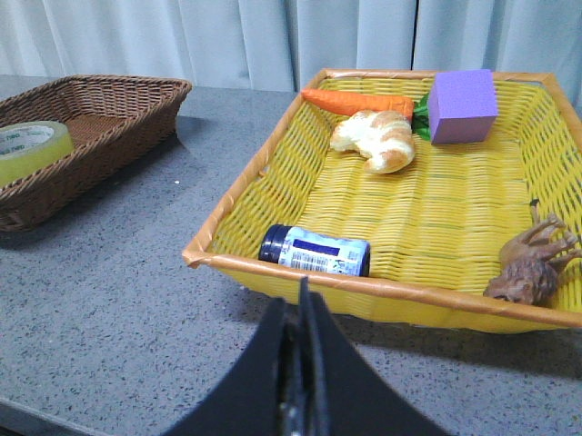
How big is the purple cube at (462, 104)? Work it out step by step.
Actual size ≈ 8.0 cm
Opposite edges: (460, 70), (465, 142)
Size in pixels = sqrt((465 - 460)^2 + (142 - 70)^2) = 72 px
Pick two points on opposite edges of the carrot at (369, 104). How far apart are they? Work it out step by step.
Actual size ≈ 12.8 cm
Opposite edges: (307, 100), (413, 108)
Size in pixels = sqrt((413 - 307)^2 + (108 - 100)^2) = 106 px
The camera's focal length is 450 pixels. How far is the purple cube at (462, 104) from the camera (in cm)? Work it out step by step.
Distance from the camera = focal length * actual size / size in pixels = 450 * 8.0 / 72 = 50.0 cm
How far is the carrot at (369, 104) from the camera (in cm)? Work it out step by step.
Distance from the camera = focal length * actual size / size in pixels = 450 * 12.8 / 106 = 54.3 cm
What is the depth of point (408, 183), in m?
0.475
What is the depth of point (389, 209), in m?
0.442
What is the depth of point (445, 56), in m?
0.680
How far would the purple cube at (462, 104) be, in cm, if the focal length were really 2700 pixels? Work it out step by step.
Distance from the camera = focal length * actual size / size in pixels = 2700 * 8.0 / 72 = 300.0 cm
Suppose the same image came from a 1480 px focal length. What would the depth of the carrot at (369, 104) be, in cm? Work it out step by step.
Distance from the camera = focal length * actual size / size in pixels = 1480 * 12.8 / 106 = 178.7 cm
